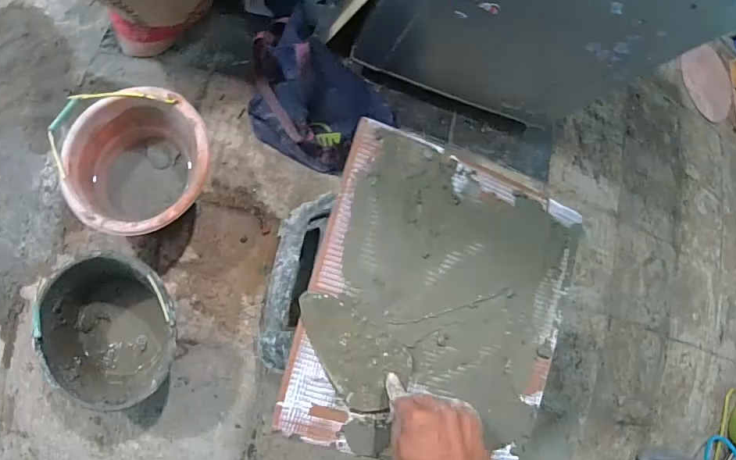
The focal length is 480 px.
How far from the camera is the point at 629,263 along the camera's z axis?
4.460 feet

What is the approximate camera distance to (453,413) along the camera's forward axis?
0.461 meters

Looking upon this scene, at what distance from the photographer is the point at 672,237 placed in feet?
4.732

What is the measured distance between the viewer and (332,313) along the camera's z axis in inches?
21.51

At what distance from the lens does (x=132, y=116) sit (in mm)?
952

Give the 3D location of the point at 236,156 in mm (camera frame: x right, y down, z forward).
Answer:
(-297, -173, 1067)

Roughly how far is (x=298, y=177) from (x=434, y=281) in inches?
23.65

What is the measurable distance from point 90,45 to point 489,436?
1.220 meters

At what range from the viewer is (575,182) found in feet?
4.341

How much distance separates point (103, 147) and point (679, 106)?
192.5 cm

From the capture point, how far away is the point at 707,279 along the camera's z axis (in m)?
1.478

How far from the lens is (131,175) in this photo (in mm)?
950

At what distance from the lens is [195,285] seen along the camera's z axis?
3.263ft

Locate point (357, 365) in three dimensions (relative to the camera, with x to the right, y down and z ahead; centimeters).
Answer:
(-1.2, 15.5, 53.9)

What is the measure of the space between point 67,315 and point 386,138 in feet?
2.377

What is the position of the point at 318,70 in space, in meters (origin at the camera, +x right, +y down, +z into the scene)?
(-0.091, -0.304, 0.874)
